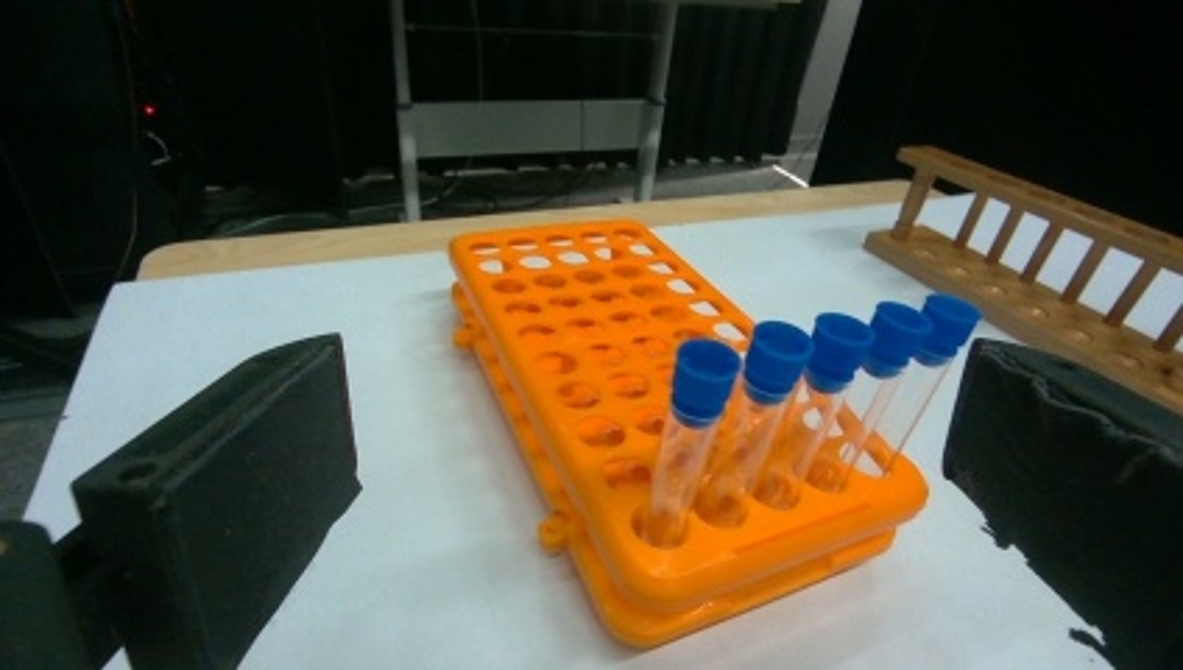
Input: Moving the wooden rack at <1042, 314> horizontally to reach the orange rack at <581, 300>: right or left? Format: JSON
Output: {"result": "left"}
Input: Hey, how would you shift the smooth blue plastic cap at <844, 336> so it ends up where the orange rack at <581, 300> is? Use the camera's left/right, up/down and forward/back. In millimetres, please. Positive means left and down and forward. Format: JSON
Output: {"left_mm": 77, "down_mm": -18, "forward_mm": 131}
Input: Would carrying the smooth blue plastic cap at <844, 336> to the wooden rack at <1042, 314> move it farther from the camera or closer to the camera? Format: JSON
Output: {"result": "farther"}
